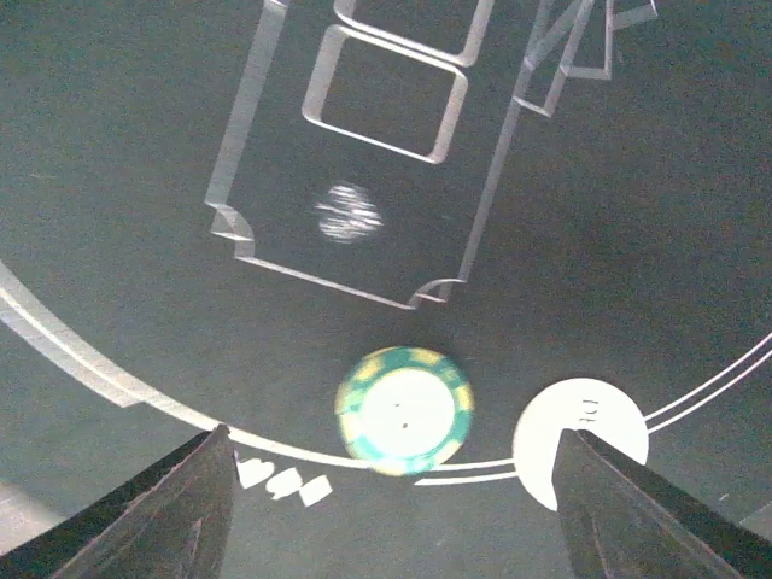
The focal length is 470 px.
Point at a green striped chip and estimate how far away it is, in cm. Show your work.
Position in the image: (404, 409)
Edge pixels: (337, 424), (472, 394)
Span in pixels = sqrt((472 - 337)**2 + (424 - 394)**2) = 138 px
True span ~ 4.3 cm
Distance from the camera = focal length * true span / span in pixels = 470 * 4.3 / 138 = 14.6 cm
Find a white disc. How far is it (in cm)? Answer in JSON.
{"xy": [594, 413], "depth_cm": 16.3}
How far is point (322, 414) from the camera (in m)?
0.159
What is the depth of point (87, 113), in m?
0.150
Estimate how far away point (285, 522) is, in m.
0.159
